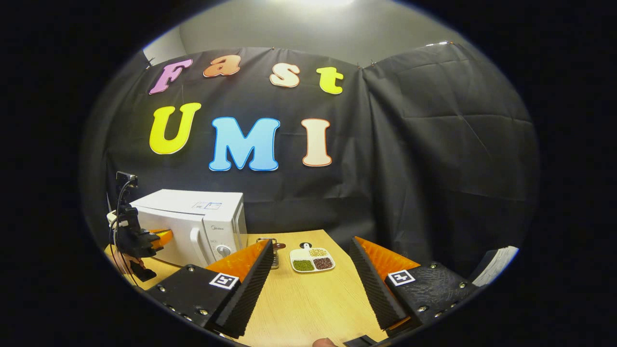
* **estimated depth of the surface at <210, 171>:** 629 millimetres
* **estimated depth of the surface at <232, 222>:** 355 millimetres
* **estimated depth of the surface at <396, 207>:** 704 millimetres
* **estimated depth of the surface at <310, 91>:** 798 millimetres
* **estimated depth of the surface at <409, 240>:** 622 millimetres
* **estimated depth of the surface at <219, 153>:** 643 millimetres
